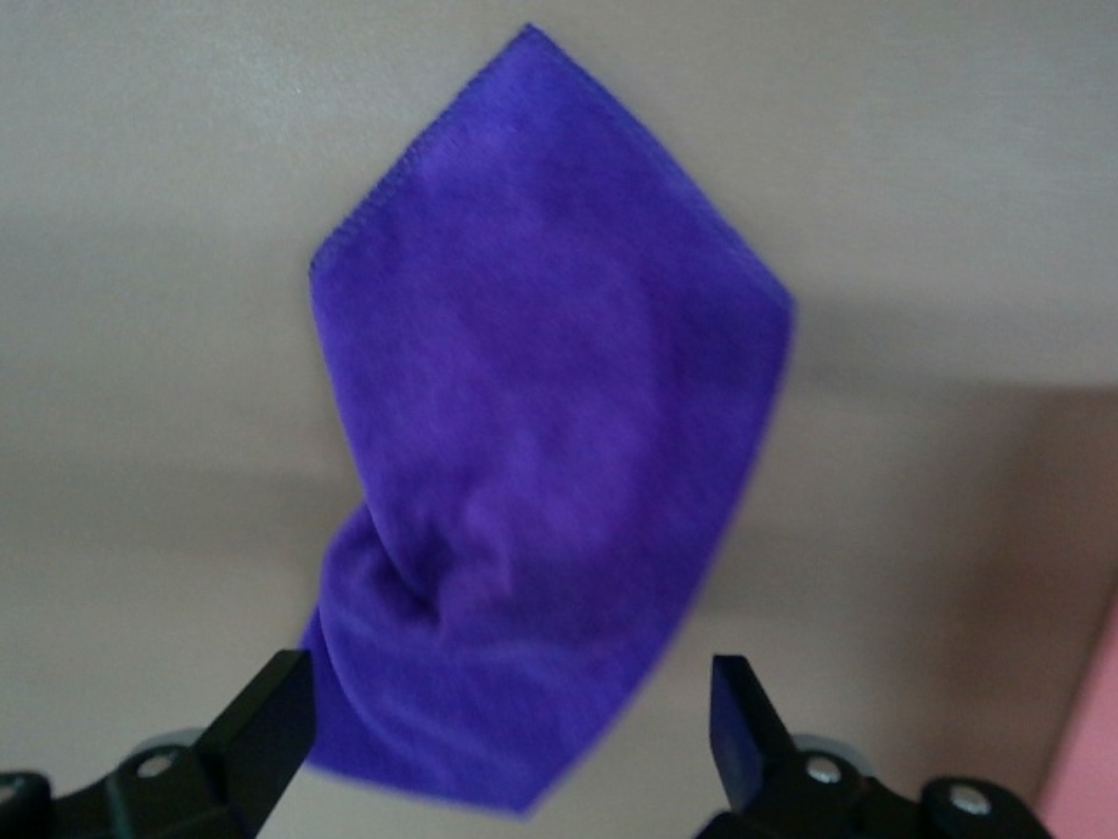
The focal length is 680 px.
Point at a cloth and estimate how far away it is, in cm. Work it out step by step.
Location: (552, 336)
Edge pixels: (323, 355), (726, 519)
Size in the image = sqrt((726 - 323)^2 + (519 - 355)^2) = 435 px
Actual size ≈ 15.0 cm
Distance from the camera = focal length * actual size / size in the image = 680 * 15.0 / 435 = 23.4 cm
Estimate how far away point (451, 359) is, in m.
0.220
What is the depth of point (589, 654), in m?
0.249
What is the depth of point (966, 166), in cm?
21.0
